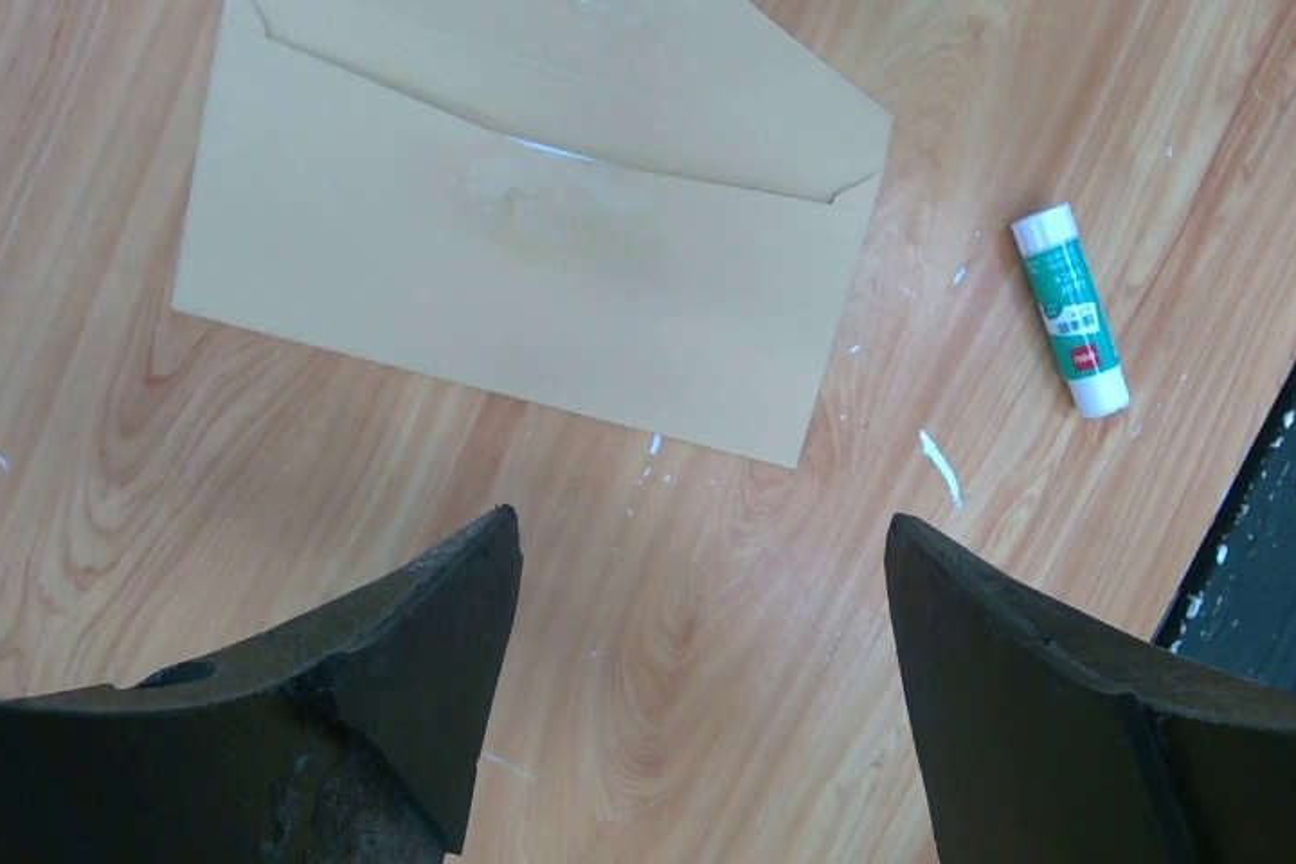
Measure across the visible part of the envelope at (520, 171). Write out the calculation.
Actual size ≈ 22.1 cm
Endpoints: (209, 92), (858, 257)
Size in pixels = sqrt((858 - 209)^2 + (257 - 92)^2) = 670 px
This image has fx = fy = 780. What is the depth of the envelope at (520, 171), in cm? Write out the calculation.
Distance from the camera = focal length * actual size / size in pixels = 780 * 22.1 / 670 = 25.7 cm
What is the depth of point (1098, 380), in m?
0.274
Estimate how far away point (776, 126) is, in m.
0.267
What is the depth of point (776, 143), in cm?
26.8
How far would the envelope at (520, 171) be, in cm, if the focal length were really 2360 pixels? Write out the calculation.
Distance from the camera = focal length * actual size / size in pixels = 2360 * 22.1 / 670 = 77.8 cm
